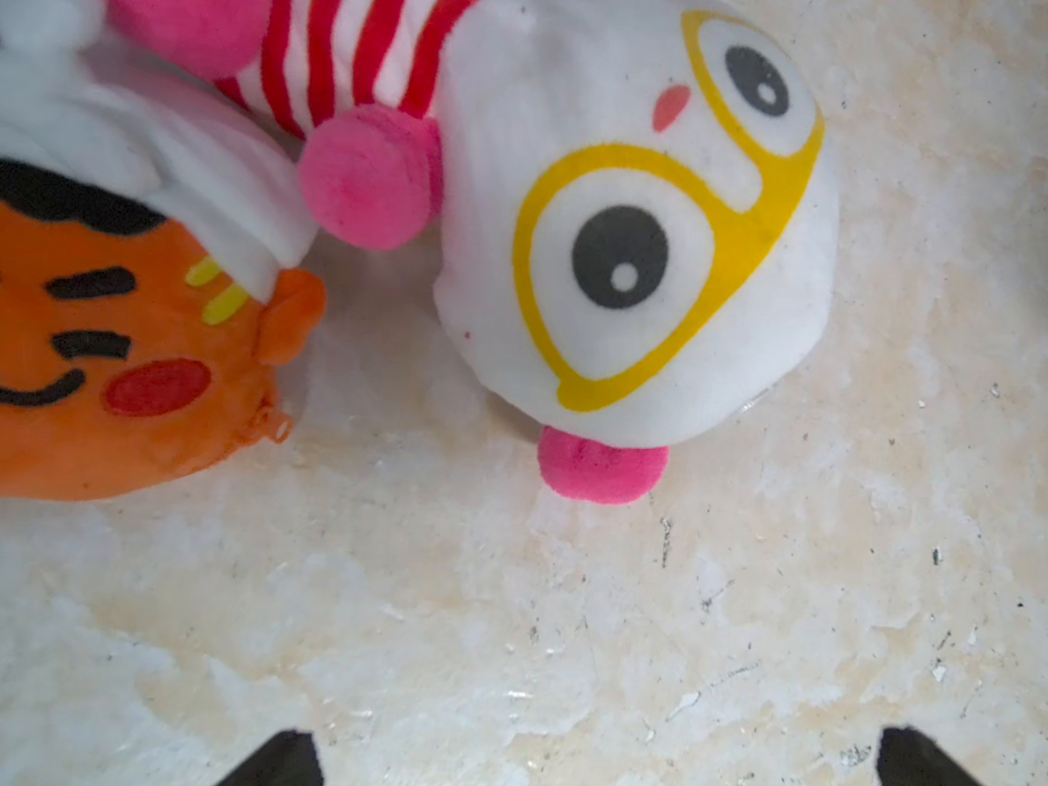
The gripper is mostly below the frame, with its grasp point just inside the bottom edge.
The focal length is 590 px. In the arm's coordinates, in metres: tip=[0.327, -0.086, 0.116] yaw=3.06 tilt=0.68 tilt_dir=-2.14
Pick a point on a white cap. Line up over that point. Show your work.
White cap: pixel (28, 89)
Where the gripper would land: (494, 631)
Error right in the image ≈ -0.098 m
Error up in the image ≈ 0.107 m
Image right, in the arm's axes = (cos(yaw), sin(yaw)) = (cos(3.06), sin(3.06)) = (-0.997, 0.082)
Image up, in the arm's axes = (-sin(yaw), cos(yaw)) = (-0.082, -0.997)
Move = error right × image right + error up × image up = -0.098 × (-0.997, 0.082) + 0.107 × (-0.082, -0.997) = (0.089, -0.115) m
Target = tip + move = (0.327, -0.086) + (0.089, -0.115) = (0.416, -0.201) m
Length of the move = √(0.089² + (-0.115)²) = 0.145 m
Lined up to begin with (within 0.02 m)? 0.145 ≥ 0.02, so no
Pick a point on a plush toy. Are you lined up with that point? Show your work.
Plush toy: pixel (51, 225)
Where the gripper would land: (494, 631)
Error right in the image ≈ -0.096 m
Error up in the image ≈ 0.087 m
Image right, in the arm's axes = (cos(yaw), sin(yaw)) = (cos(3.06), sin(3.06)) = (-0.997, 0.082)
Image up, in the arm's axes = (-sin(yaw), cos(yaw)) = (-0.082, -0.997)
Move = error right × image right + error up × image up = -0.096 × (-0.997, 0.082) + 0.087 × (-0.082, -0.997) = (0.089, -0.095) m
Target = tip + move = (0.327, -0.086) + (0.089, -0.095) = (0.416, -0.181) m
Length of the move = √(0.089² + (-0.095)²) = 0.130 m
Lined up (within 0.02 m)? 0.130 ≥ 0.02, so no
